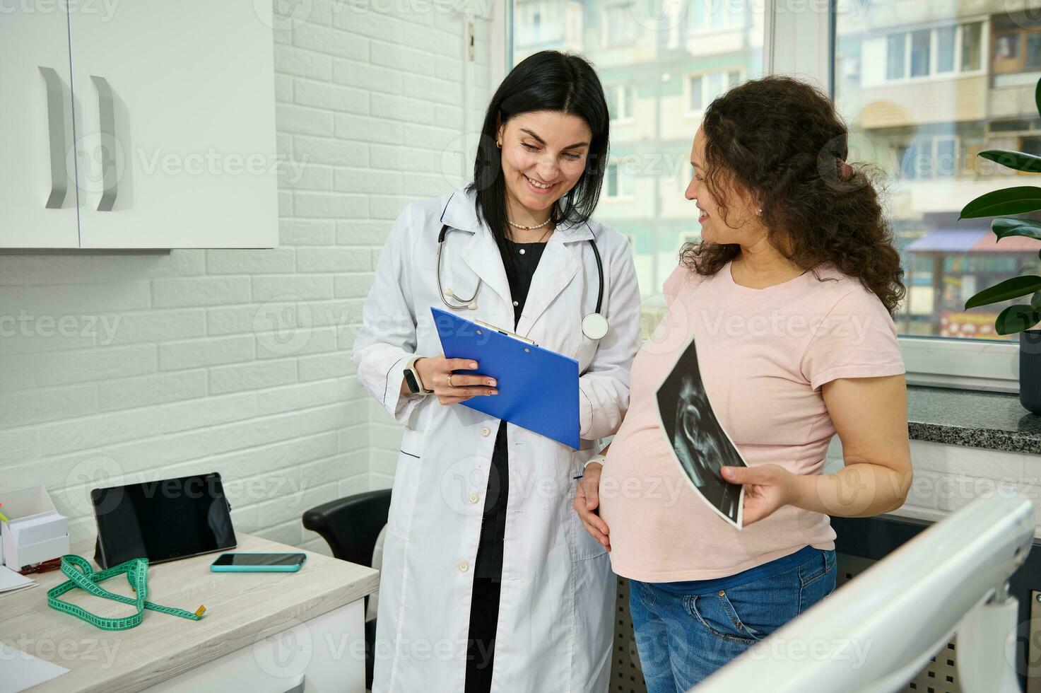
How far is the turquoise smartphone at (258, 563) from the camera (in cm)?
182.6
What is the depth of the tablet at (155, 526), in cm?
185.9
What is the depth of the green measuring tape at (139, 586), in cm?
163.0
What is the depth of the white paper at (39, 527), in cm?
173.6
